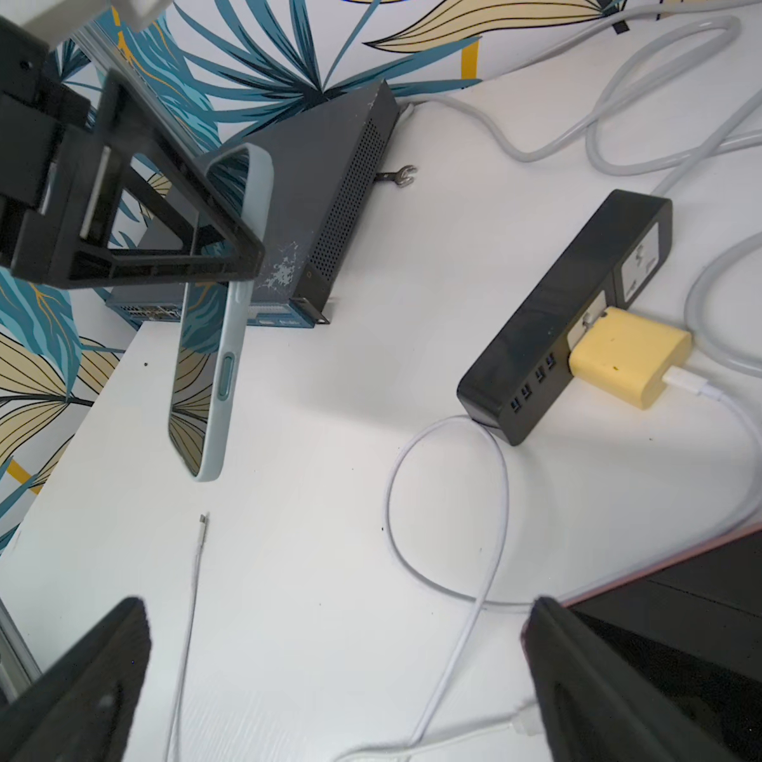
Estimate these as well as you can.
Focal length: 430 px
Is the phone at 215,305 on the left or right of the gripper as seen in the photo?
left
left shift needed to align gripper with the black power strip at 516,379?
No
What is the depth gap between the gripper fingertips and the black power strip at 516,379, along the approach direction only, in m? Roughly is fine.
0.15
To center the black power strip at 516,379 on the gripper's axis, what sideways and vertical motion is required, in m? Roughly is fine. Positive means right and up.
(0.10, -0.02)
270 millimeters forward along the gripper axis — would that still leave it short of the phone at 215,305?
No
